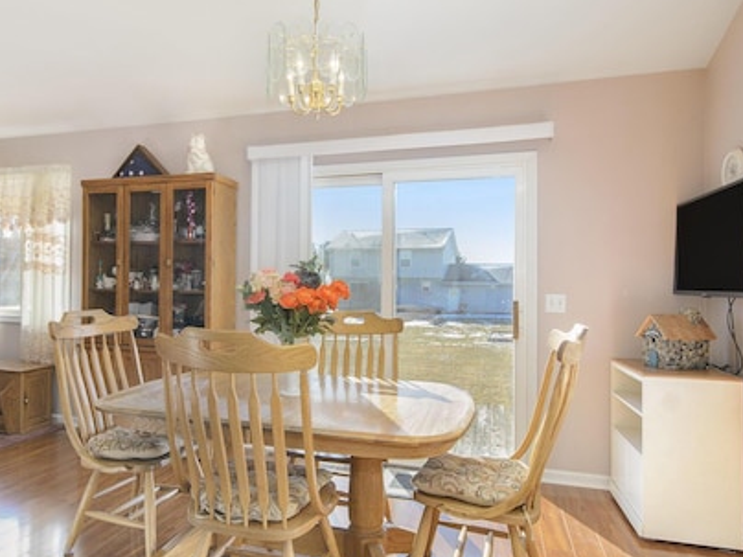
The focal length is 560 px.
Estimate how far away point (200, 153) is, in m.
3.904
